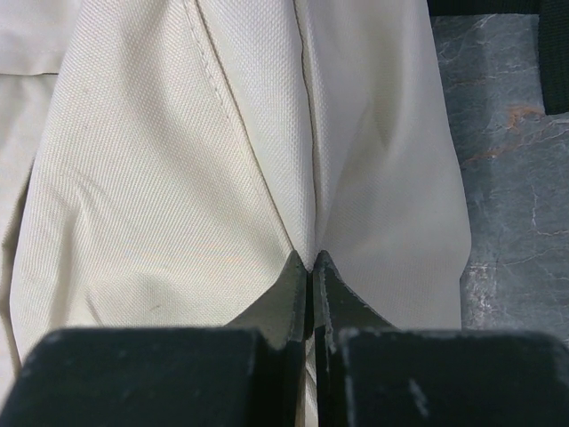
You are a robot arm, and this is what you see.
Say the depth of the spot at pixel column 283, row 88. Use inches.
Answer:
4.9
How far away does the spot at pixel column 460, row 303 sit from the point where this was shot in inches?
Answer:
7.7
In terms of distance to the camera, which is greater: the spot at pixel column 356, row 242 or the spot at pixel column 85, row 382?
Answer:
spot at pixel column 356, row 242
